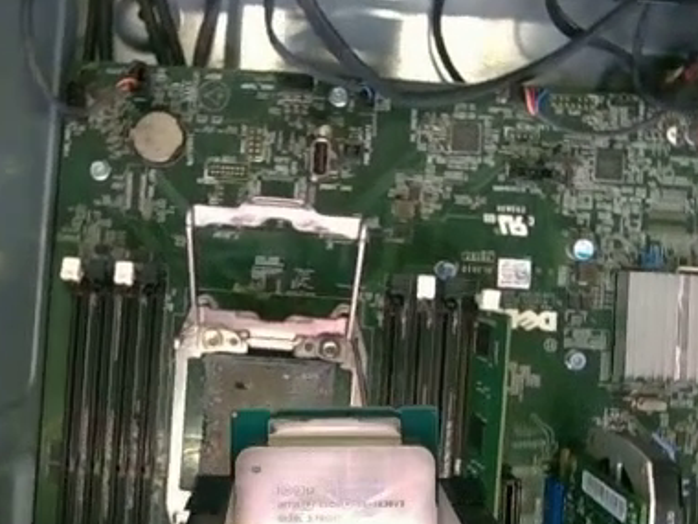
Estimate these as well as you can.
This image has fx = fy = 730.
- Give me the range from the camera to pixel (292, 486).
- 15.6 cm
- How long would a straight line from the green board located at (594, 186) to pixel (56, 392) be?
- 23.0 cm
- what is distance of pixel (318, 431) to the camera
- 16.0 cm
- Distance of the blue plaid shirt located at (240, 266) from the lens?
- I can't find the blue plaid shirt in this picture.
